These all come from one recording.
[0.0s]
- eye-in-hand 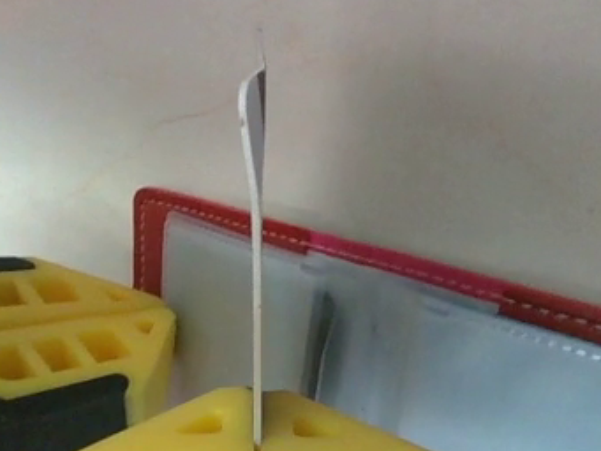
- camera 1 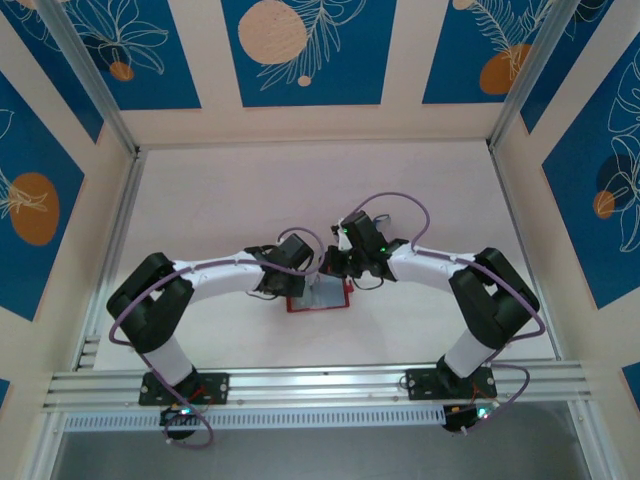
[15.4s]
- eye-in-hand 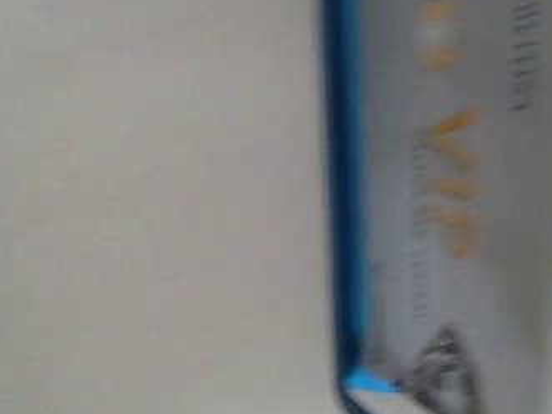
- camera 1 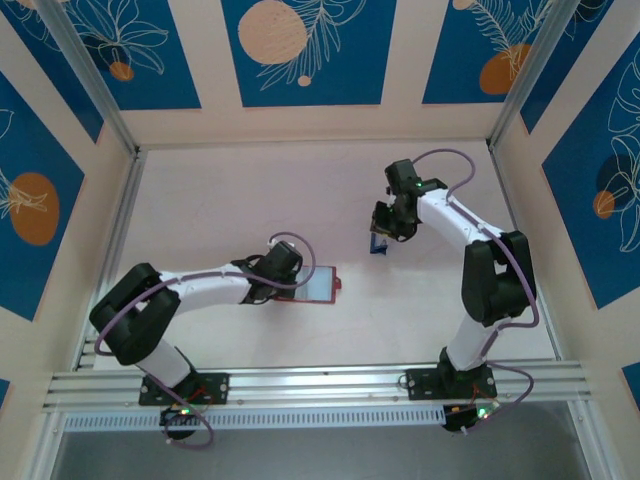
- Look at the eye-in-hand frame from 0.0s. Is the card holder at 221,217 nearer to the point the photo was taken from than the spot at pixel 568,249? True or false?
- False
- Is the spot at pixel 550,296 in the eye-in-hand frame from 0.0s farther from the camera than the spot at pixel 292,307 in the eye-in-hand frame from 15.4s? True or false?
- False
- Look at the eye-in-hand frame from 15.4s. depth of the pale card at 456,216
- 0.117 m
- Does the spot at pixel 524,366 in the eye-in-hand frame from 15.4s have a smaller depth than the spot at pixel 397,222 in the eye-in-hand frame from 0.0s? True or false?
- True
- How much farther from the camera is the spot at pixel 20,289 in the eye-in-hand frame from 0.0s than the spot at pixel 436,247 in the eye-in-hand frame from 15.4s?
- 0.037 m
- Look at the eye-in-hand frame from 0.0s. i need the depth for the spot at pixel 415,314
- 0.137 m
